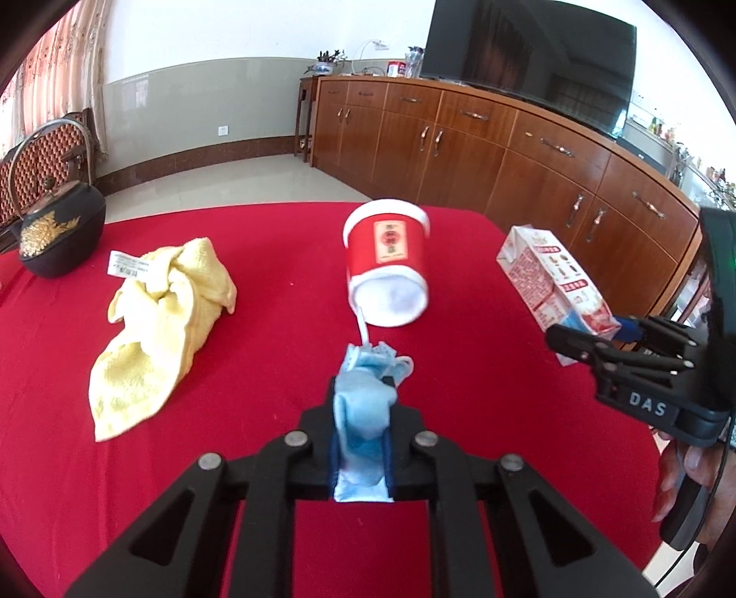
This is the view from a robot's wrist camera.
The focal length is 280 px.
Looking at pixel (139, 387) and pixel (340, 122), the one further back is pixel (340, 122).
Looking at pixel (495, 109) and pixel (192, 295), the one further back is pixel (495, 109).
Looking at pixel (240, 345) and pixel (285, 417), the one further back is pixel (240, 345).
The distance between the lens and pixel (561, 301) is 0.159 m.
